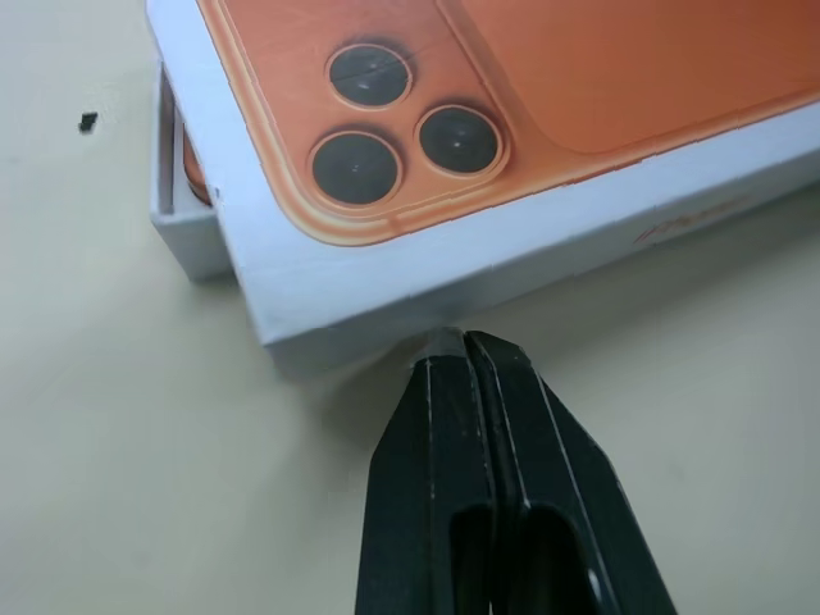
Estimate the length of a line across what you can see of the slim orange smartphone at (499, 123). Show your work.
Real span ~ 9.8 cm
Edges: (247, 123), (747, 123)
Span in pixels = 747 - 247 = 500 px
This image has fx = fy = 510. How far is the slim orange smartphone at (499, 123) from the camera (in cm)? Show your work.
Distance = focal length * real span / span in pixels = 510 * 9.8 / 500 = 10.0 cm
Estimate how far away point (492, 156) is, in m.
0.092
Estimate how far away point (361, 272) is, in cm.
7.9
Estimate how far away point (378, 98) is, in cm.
9.4
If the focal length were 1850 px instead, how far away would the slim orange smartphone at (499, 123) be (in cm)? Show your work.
Distance = focal length * real span / span in pixels = 1850 * 9.8 / 500 = 36.3 cm
